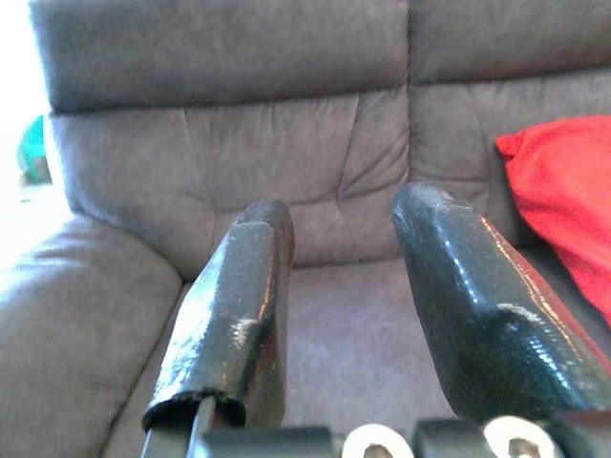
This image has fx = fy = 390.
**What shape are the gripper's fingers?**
They are long and tapered, with rounded tips.

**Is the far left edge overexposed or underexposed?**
Overexposed

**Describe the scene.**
Two dark, shiny gripper fingers point toward a grey upholstered sofa. A bright red piece of fabric, possibly a cushion, rests on the right side. Strong light washes out the area at the left edge.

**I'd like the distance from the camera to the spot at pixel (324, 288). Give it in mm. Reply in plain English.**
Roughly 618 millimetres.

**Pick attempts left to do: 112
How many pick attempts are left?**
112 pick attempts

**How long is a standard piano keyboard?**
A full 88-key piano keyboard is about 1.2 metres long.

